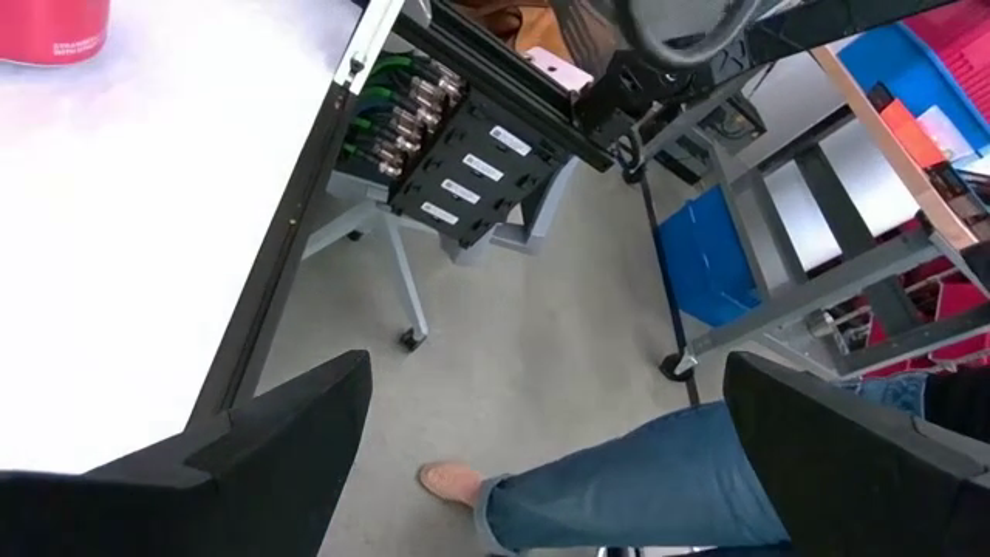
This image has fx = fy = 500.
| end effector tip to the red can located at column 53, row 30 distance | 262mm |
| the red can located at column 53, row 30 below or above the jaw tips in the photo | above |
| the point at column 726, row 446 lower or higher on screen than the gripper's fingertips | lower |
